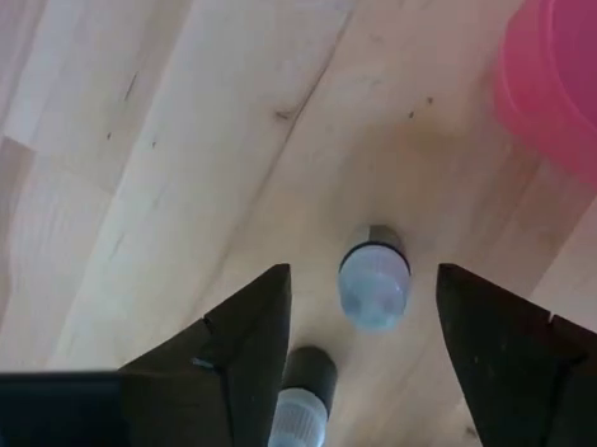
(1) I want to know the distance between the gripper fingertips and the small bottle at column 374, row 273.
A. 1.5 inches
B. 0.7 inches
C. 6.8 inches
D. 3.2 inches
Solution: B
